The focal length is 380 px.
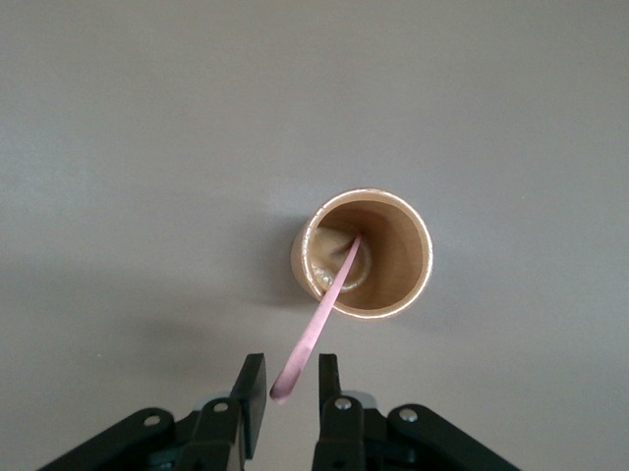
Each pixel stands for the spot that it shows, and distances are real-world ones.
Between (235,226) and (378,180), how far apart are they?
0.449 ft

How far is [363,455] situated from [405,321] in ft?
0.88

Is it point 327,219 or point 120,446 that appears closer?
point 120,446

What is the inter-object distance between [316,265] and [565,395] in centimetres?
27.0

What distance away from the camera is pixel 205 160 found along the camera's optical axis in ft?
1.10

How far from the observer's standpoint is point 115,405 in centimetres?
31.5

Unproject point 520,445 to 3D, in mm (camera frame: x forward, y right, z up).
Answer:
(349, 188, -194)

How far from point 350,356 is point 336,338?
2.1 cm

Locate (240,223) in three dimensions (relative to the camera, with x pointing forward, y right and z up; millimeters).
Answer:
(336, -68, 12)

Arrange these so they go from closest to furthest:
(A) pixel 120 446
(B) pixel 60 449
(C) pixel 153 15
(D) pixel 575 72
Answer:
(A) pixel 120 446, (B) pixel 60 449, (C) pixel 153 15, (D) pixel 575 72

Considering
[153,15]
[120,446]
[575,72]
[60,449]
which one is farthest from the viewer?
[575,72]

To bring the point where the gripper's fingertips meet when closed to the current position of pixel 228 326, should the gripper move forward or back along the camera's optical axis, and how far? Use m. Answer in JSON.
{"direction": "forward", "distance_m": 0.165}

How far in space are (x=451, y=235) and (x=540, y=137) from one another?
0.445 ft

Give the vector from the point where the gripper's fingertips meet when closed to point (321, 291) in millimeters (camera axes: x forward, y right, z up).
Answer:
(52, 14, 29)

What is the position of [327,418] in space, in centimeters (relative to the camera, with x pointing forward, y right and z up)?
(11.1, 0.3, -5.3)

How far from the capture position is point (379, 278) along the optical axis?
288 millimetres

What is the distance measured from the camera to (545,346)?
0.36m

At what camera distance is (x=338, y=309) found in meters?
0.21

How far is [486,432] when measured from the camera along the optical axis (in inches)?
13.63

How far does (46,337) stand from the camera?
1.028 ft

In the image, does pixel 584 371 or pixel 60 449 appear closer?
pixel 60 449

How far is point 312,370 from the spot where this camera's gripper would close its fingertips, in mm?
180

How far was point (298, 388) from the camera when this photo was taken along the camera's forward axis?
0.33 m

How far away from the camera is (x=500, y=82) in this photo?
37.1cm

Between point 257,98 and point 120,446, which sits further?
point 257,98

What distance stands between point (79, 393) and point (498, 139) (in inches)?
17.31

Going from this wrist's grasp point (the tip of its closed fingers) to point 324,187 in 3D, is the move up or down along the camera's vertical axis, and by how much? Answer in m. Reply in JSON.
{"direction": "up", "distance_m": 0.104}
